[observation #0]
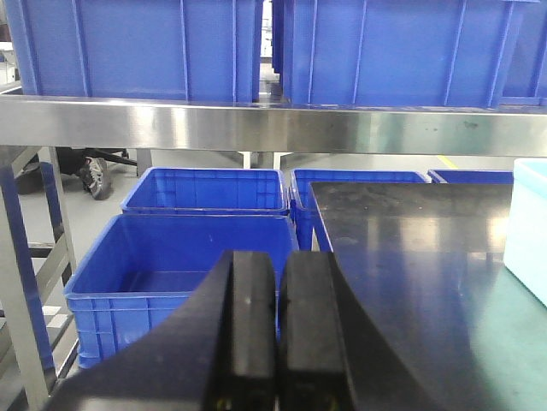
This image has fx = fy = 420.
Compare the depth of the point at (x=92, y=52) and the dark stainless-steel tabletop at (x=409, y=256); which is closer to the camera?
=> the dark stainless-steel tabletop at (x=409, y=256)
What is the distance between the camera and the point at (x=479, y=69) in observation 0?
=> 60.4cm
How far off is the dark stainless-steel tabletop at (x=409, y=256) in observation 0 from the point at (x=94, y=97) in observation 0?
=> 44.8cm
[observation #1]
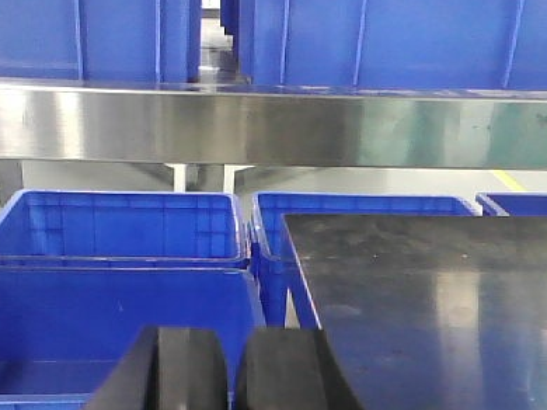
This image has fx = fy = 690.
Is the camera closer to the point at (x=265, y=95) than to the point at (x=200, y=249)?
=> yes
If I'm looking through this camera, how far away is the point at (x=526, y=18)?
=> 62.4cm
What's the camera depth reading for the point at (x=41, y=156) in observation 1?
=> 54.3cm
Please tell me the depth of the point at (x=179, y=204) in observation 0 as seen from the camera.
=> 135.3cm
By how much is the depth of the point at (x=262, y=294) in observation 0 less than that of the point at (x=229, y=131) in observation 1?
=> 45.4cm
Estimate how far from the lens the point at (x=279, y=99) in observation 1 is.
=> 55.2cm
